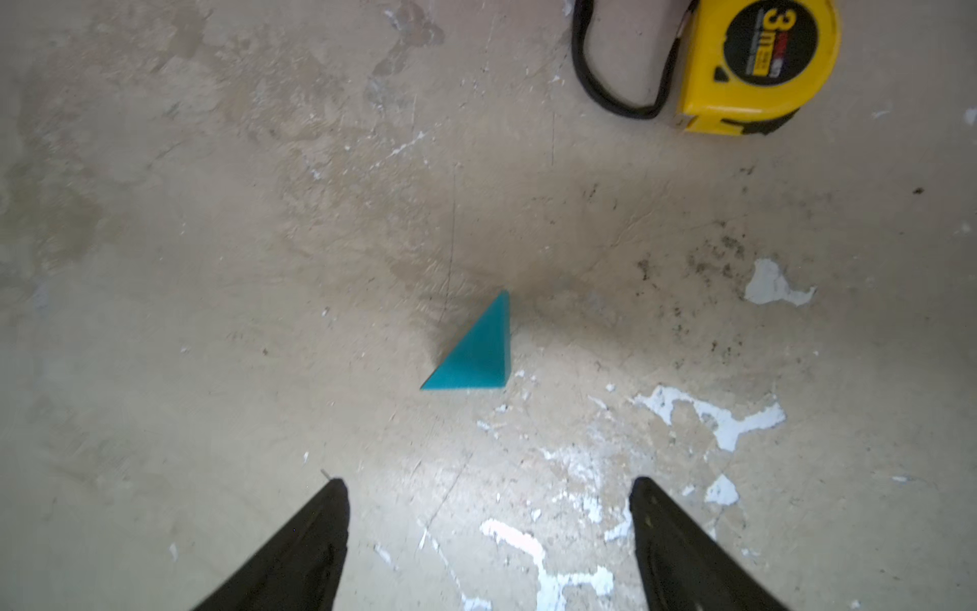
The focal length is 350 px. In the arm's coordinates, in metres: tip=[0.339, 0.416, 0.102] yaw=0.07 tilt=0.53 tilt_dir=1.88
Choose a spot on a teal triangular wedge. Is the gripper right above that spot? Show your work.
Teal triangular wedge: pixel (476, 365)
Spot straight below the gripper: (506, 413)
Offset right in the picture ≈ -0.011 m
Offset up in the picture ≈ 0.027 m
Picture right, in the arm's axes = (cos(yaw), sin(yaw)) = (cos(0.07), sin(0.07)) = (0.998, 0.070)
Picture up, in the arm's axes = (-sin(yaw), cos(yaw)) = (-0.070, 0.998)
Move = offset right × picture right + offset up × picture up = -0.011 × (0.998, 0.070) + 0.027 × (-0.070, 0.998) = (-0.013, 0.026) m
Goal = tip + move = (0.339, 0.416) + (-0.013, 0.026) = (0.326, 0.442) m
Distance to move = √((-0.013)² + 0.026²) = 0.029 m
Lined up (within 0.02 m)? 0.029 ≥ 0.02, so no
